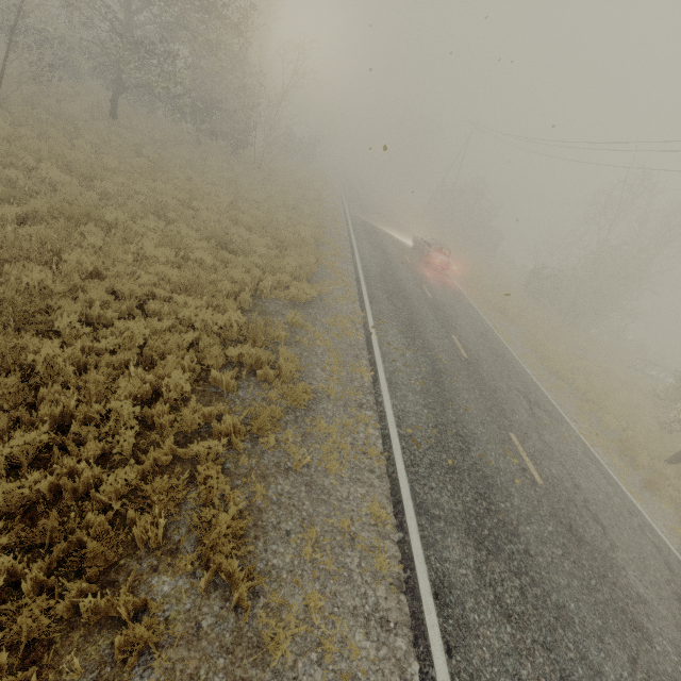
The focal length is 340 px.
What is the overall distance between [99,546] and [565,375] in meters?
17.3

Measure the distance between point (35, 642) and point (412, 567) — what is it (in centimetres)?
428

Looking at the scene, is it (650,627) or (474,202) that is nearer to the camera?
(650,627)

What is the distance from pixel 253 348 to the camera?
770 cm

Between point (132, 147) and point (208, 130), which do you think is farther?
point (208, 130)

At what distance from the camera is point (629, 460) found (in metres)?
11.3

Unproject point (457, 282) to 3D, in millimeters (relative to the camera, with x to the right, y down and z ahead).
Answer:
(7747, -3856, 22641)

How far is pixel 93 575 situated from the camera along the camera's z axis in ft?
11.7

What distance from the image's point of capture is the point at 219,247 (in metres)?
10.5

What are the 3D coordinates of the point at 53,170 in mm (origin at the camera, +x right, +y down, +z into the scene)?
(-8224, -4868, 9766)

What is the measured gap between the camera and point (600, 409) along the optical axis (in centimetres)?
1455

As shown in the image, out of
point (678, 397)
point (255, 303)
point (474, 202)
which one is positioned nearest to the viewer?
point (255, 303)

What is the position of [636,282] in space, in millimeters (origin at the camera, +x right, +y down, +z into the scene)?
(19623, -3840, 22547)

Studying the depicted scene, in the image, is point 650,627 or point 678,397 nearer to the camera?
point 650,627

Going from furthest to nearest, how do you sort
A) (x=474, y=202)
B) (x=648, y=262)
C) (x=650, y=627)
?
(x=474, y=202) > (x=648, y=262) > (x=650, y=627)

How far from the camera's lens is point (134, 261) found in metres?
8.71

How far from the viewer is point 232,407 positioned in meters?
6.16

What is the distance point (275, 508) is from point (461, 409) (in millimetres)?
5735

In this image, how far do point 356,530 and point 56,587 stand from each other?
358cm

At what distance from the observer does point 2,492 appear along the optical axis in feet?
12.3

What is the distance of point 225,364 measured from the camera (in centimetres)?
707
